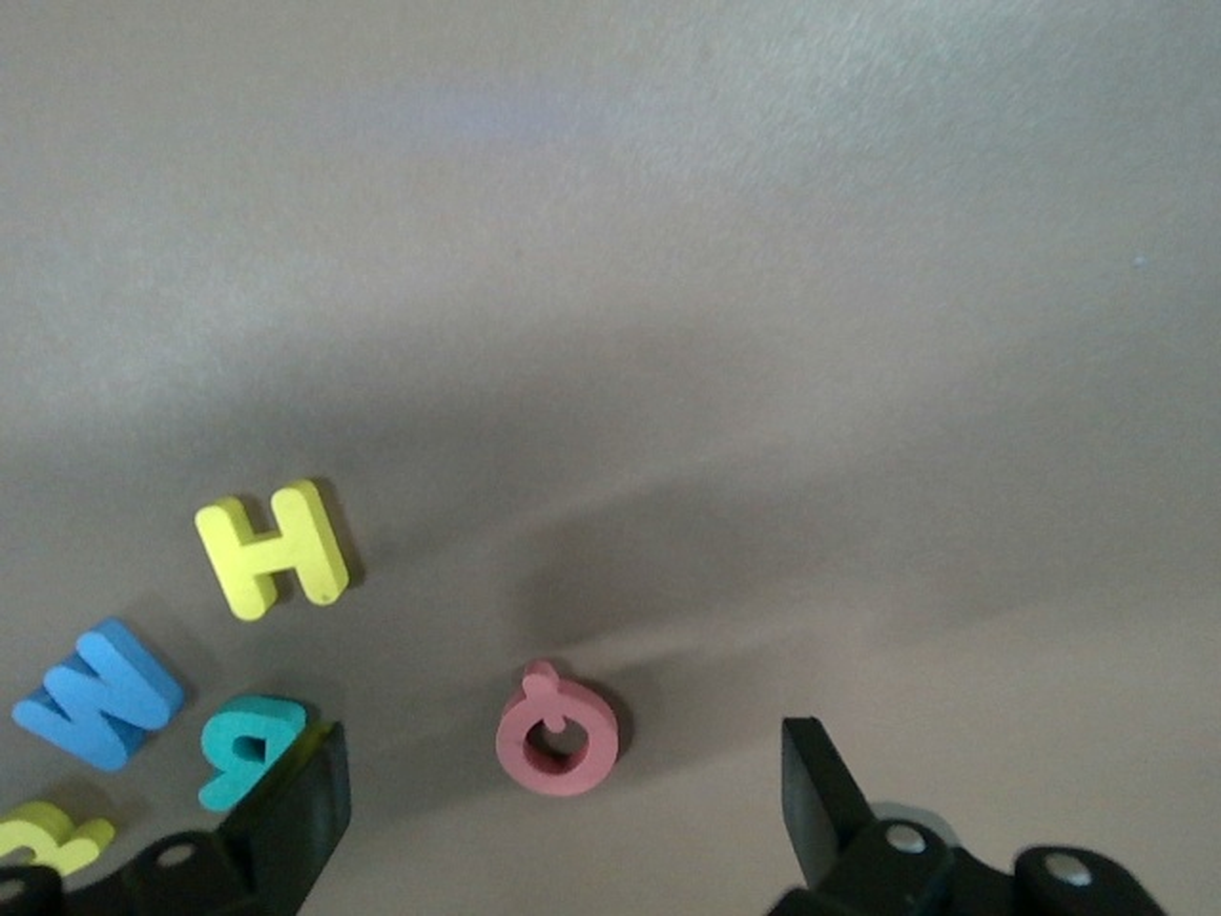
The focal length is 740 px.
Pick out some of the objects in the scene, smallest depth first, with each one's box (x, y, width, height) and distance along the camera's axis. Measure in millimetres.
1. yellow letter: [195, 481, 154, 141], 183 mm
2. blue letter W: [11, 618, 174, 153], 197 mm
3. yellow letter: [0, 802, 114, 74], 212 mm

